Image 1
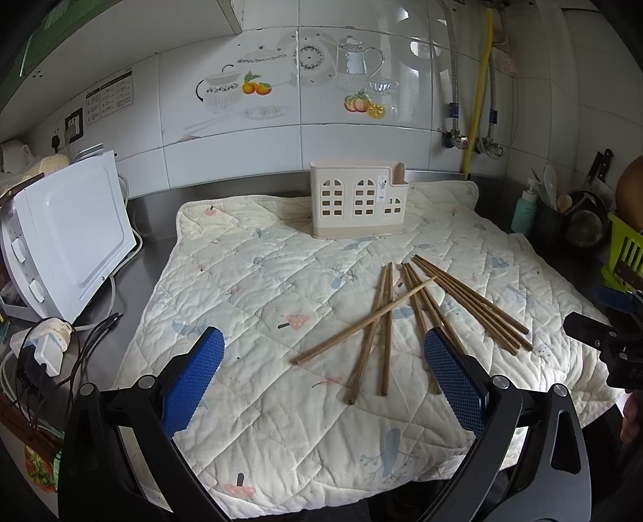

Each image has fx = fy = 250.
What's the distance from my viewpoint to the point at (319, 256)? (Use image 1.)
42.5 centimeters
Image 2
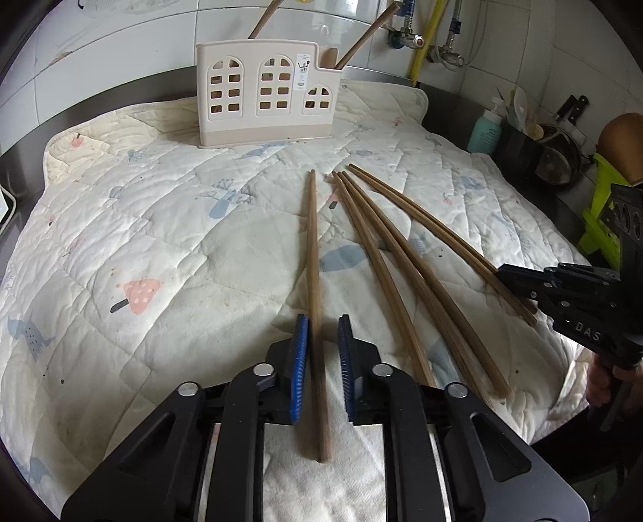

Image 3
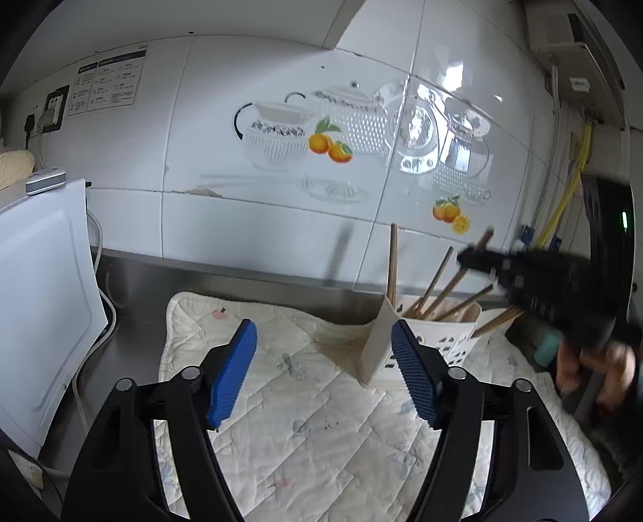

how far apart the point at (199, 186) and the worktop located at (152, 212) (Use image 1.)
15.5 centimeters
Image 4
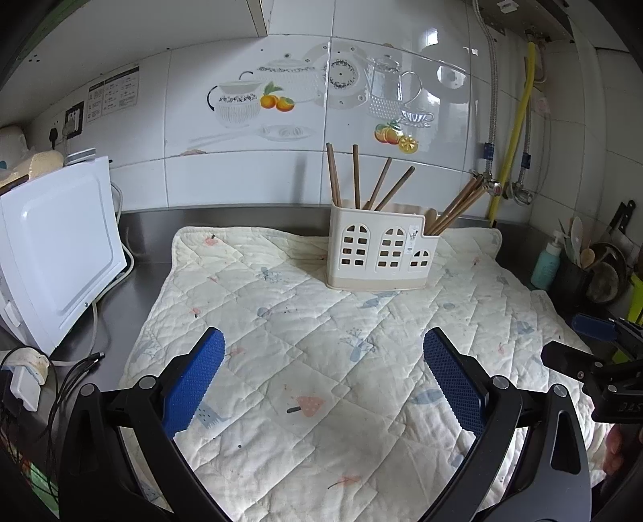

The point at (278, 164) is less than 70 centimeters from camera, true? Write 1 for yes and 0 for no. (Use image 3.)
1
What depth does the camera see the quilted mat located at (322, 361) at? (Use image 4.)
27.9 centimeters
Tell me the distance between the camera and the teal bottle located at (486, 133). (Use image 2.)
41.2 centimeters
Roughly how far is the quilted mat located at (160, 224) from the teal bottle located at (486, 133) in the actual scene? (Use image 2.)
60.9 centimeters
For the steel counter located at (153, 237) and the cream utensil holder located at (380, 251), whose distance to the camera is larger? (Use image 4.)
the steel counter
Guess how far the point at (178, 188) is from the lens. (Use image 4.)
43.7 centimeters
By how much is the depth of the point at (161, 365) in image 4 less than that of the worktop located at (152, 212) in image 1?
27.4 centimeters
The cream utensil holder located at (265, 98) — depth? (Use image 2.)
25.3 centimeters
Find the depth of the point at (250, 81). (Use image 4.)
36.3 centimeters
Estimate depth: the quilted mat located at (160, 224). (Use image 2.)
16.3 centimeters
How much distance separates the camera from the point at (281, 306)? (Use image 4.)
36.8 centimeters
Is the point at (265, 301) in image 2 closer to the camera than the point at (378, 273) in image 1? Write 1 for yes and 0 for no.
1
